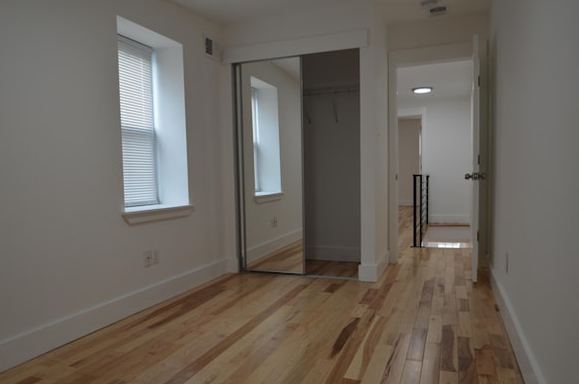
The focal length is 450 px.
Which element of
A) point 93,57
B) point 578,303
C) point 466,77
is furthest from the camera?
point 466,77

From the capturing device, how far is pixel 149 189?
3.62 metres

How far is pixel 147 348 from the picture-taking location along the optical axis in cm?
244

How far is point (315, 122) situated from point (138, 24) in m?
2.05

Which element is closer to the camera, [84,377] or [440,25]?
[84,377]

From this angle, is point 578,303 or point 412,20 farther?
point 412,20

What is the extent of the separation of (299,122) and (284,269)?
1398mm

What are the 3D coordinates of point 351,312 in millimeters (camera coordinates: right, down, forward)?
(422, 816, 3035)

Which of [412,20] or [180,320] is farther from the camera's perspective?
[412,20]

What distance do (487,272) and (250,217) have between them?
224cm

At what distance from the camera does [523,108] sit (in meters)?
2.26

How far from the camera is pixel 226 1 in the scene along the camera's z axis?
11.9ft

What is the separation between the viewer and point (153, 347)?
2455 millimetres

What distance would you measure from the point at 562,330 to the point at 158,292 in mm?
2643

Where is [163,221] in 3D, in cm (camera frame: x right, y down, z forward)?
(-97, 23, 341)

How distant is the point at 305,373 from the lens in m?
2.10

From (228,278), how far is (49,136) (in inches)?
82.3

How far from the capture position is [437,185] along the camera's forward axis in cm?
898

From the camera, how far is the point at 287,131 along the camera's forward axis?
4.16 m

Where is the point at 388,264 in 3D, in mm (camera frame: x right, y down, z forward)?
(999, 741, 4557)

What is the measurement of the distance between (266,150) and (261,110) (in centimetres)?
38

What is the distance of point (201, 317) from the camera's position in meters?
2.97

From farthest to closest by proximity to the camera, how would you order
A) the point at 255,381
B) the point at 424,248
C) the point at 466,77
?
the point at 466,77 → the point at 424,248 → the point at 255,381
